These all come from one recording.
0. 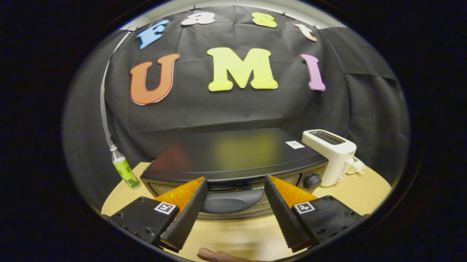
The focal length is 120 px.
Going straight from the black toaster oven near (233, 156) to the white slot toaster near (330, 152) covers 26.9 cm.
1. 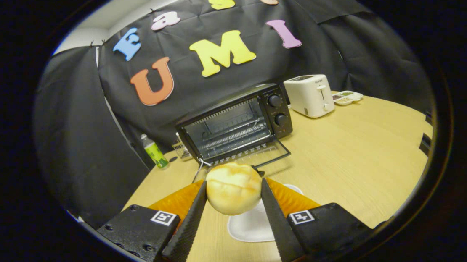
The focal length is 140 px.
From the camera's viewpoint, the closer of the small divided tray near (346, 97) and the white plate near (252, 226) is the white plate.
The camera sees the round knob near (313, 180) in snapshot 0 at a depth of 15.9 cm.
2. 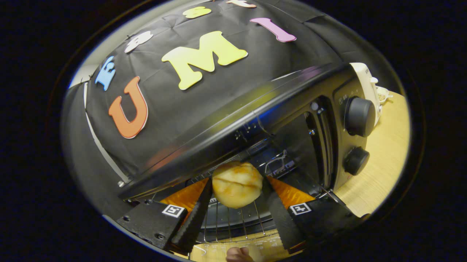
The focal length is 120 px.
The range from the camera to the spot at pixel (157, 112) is 42.4 cm.
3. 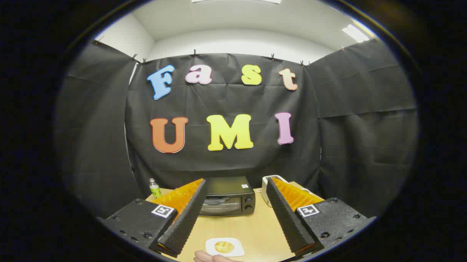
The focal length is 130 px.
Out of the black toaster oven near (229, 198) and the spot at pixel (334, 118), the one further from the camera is the spot at pixel (334, 118).
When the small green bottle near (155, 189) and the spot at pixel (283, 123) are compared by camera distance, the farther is the spot at pixel (283, 123).
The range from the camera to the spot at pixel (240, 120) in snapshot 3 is 99.8 cm.
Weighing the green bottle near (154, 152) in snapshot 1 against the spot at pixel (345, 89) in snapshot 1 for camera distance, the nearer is the green bottle near (154, 152) in snapshot 1.
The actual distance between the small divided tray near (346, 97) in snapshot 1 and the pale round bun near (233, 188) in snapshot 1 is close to 65.9 cm.
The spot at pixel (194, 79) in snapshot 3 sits 97.8 cm from the camera.
